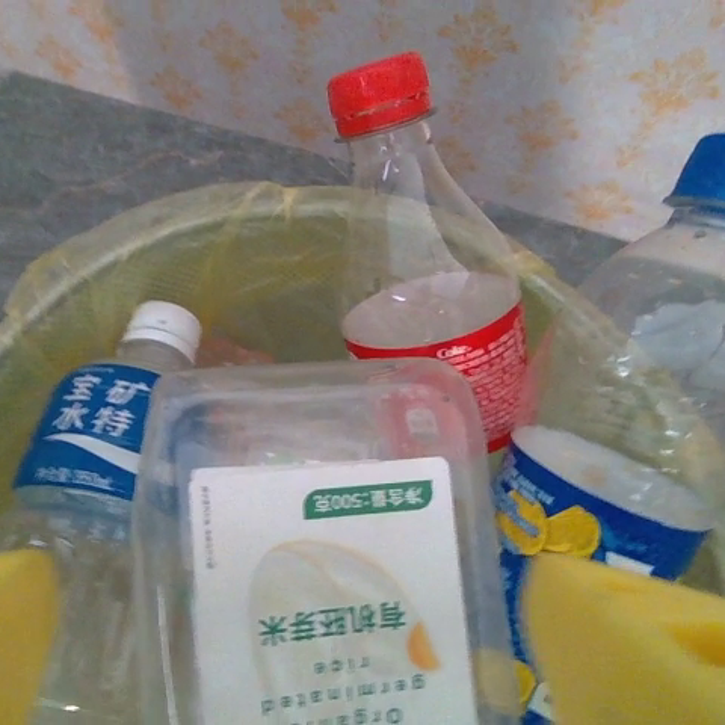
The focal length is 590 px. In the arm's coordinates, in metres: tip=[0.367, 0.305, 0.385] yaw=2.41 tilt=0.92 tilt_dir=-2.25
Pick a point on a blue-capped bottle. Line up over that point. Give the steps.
Blue-capped bottle: pixel (647, 408)
Where the gripper would land: (304, 599)
Gap right in the picture ≈ 0.093 m
Gap up in the picture ≈ 0.048 m
Picture right, in the arm's axes = (cos(yaw), sin(yaw)) = (cos(2.41), sin(2.41)) = (-0.744, 0.668)
Picture up, in the arm's axes = (-sin(yaw), cos(yaw)) = (-0.668, -0.744)
Move = gap right × picture right + gap up × picture up = 0.093 × (-0.744, 0.668) + 0.048 × (-0.668, -0.744) = (-0.101, 0.026) m
New position = tip + move = (0.367, 0.305) + (-0.101, 0.026) = (0.266, 0.331) m
Length of the move = √((-0.101)² + 0.026²) = 0.104 m
Lined up to begin with (within 0.02 m)? 0.104 ≥ 0.02, so no
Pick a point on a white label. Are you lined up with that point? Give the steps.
White label: pixel (322, 559)
Where the gripper would land: (304, 599)
Gap right in the picture ≈ 0.005 m
Gap up in the picture ≈ 0.008 m
Picture right, in the arm's axes = (cos(yaw), sin(yaw)) = (cos(2.41), sin(2.41)) = (-0.744, 0.668)
Picture up, in the arm's axes = (-sin(yaw), cos(yaw)) = (-0.668, -0.744)
Move = gap right × picture right + gap up × picture up = 0.005 × (-0.744, 0.668) + 0.008 × (-0.668, -0.744) = (-0.009, -0.003) m
New position = tip + move = (0.367, 0.305) + (-0.009, -0.003) = (0.358, 0.302) m
Length of the move = √((-0.009)² + (-0.003)²) = 0.009 m
Lined up (within 0.02 m)? 0.009 < 0.02, so yes
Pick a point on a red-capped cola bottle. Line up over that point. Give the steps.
Red-capped cola bottle: pixel (435, 325)
Where the gripper would land: (304, 599)
Gap right in the picture ≈ 0.040 m
Gap up in the picture ≈ 0.081 m
Picture right, in the arm's axes = (cos(yaw), sin(yaw)) = (cos(2.41), sin(2.41)) = (-0.744, 0.668)
Picture up, in the arm's axes = (-sin(yaw), cos(yaw)) = (-0.668, -0.744)
Move = gap right × picture right + gap up × picture up = 0.040 × (-0.744, 0.668) + 0.081 × (-0.668, -0.744) = (-0.084, -0.034) m
New position = tip + move = (0.367, 0.305) + (-0.084, -0.034) = (0.283, 0.271) m
Length of the move = √((-0.084)² + (-0.034)²) = 0.091 m
Lined up to begin with (within 0.02 m)? 0.091 ≥ 0.02, so no
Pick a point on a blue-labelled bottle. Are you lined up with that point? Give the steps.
Blue-labelled bottle: pixel (95, 431)
Where the gripper would land: (304, 599)
Gap right in the picture ≈ -0.070 m
Gap up in the picture ≈ 0.055 m
Picture right, in the arm's axes = (cos(yaw), sin(yaw)) = (cos(2.41), sin(2.41)) = (-0.744, 0.668)
Picture up, in the arm's axes = (-sin(yaw), cos(yaw)) = (-0.668, -0.744)
Move = gap right × picture right + gap up × picture up = -0.070 × (-0.744, 0.668) + 0.055 × (-0.668, -0.744) = (0.015, -0.088) m
New position = tip + move = (0.367, 0.305) + (0.015, -0.088) = (0.382, 0.217) m
Length of the move = √(0.015² + (-0.088)²) = 0.089 m
Lined up (within 0.02 m)? 0.089 ≥ 0.02, so no
